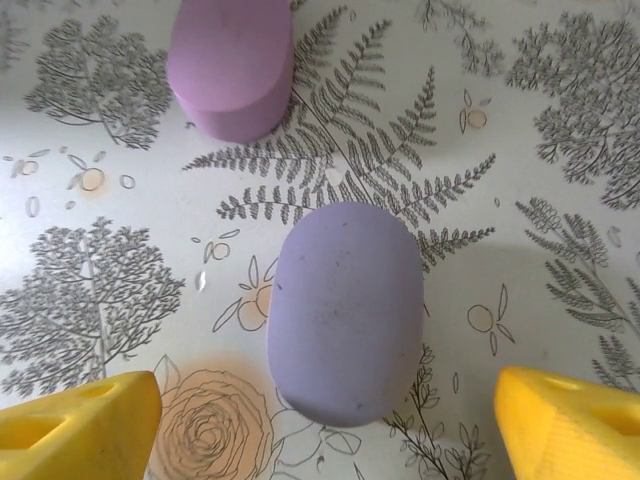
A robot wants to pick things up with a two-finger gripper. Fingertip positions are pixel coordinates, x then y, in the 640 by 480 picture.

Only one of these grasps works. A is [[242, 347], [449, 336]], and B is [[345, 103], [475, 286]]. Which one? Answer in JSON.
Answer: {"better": "A", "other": "misses"}

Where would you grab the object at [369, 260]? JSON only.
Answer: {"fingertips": [[242, 314], [449, 318]]}

